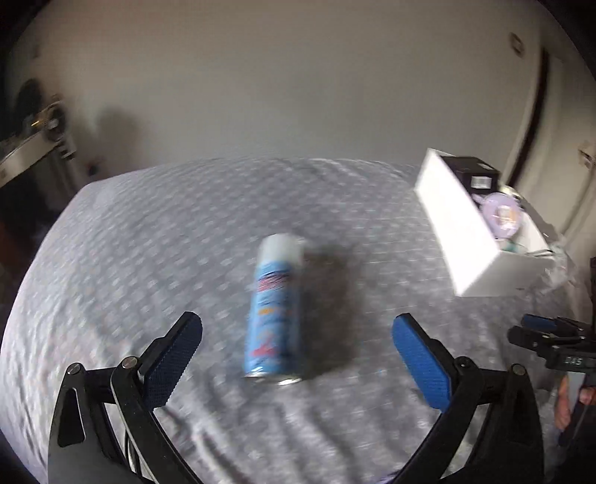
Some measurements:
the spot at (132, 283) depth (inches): 11.5
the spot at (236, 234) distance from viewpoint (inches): 14.6
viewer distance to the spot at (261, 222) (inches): 15.4
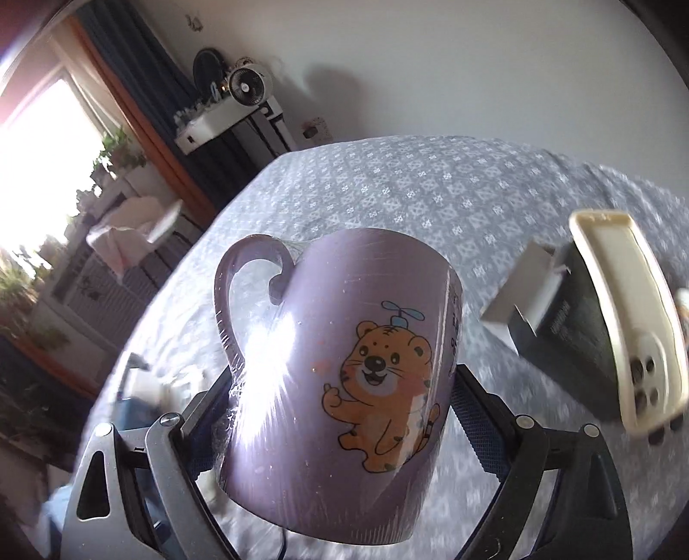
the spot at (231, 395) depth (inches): 3.3
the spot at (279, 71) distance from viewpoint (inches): 41.4
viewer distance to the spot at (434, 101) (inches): 33.0
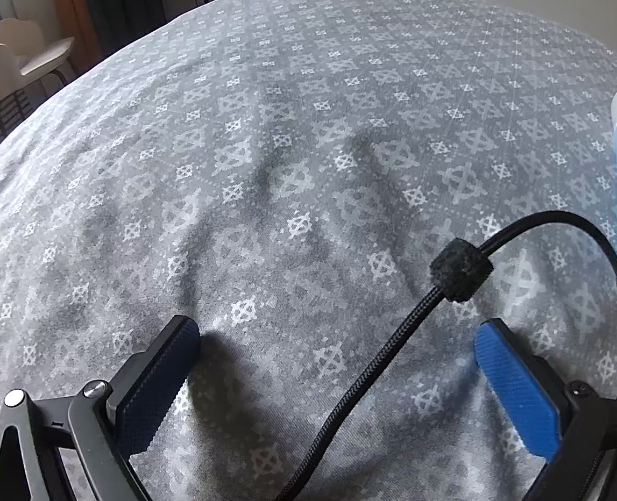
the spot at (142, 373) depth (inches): 3.0
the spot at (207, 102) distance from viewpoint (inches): 7.6
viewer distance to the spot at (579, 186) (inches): 5.3
